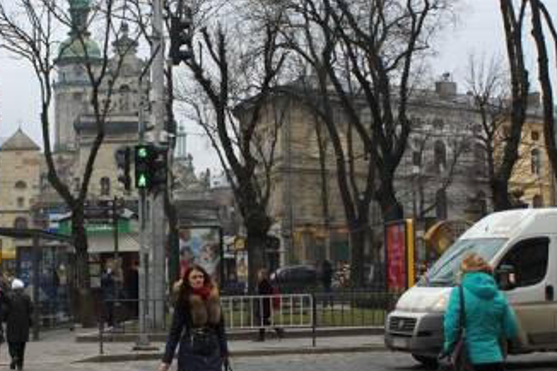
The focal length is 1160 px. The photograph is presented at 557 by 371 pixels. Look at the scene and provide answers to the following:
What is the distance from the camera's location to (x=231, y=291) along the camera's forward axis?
36012 mm

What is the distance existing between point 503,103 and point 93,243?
28786mm

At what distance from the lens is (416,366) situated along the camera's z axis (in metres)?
18.9

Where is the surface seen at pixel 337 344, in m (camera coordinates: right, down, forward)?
(1.18, 3.20, 23.34)

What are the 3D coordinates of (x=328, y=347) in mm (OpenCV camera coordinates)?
(982, 3174, 22656)

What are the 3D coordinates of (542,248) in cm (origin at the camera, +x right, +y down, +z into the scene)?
(414, 100, 1854)

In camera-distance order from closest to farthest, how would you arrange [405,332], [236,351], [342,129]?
[405,332] < [236,351] < [342,129]

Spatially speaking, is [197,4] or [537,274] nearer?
[537,274]

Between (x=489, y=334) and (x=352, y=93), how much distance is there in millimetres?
40328

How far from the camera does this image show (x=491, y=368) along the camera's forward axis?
8.84 m

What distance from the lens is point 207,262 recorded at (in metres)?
32.9

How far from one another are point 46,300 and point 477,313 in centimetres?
2349

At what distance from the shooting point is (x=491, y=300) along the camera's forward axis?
894cm

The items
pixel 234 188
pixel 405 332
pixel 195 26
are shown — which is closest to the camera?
pixel 405 332

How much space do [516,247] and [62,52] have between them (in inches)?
721

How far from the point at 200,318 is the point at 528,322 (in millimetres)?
8920

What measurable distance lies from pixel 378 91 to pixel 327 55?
1985 millimetres

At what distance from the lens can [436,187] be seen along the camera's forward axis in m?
80.2

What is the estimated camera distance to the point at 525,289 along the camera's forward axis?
18250 millimetres

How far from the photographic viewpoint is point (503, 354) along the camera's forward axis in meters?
8.98

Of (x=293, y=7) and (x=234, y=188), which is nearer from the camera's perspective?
(x=293, y=7)

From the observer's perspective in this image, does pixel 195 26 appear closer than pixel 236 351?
No

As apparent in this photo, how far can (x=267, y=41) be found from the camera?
3777cm
